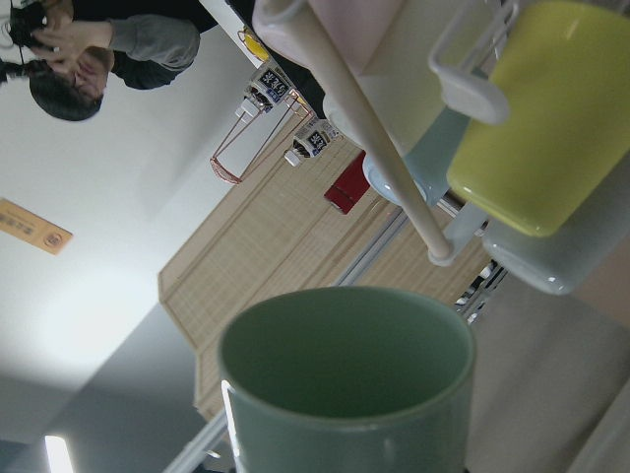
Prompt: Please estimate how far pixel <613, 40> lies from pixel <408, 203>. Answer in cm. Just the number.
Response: 11.8

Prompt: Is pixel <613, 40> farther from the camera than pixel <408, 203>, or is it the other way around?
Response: pixel <408, 203>

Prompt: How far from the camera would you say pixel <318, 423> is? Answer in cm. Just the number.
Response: 10.6

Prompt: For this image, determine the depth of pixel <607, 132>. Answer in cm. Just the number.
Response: 18.4

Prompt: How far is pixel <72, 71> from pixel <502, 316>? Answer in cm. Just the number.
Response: 145.7

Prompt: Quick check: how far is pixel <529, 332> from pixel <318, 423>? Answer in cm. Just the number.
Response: 134.9

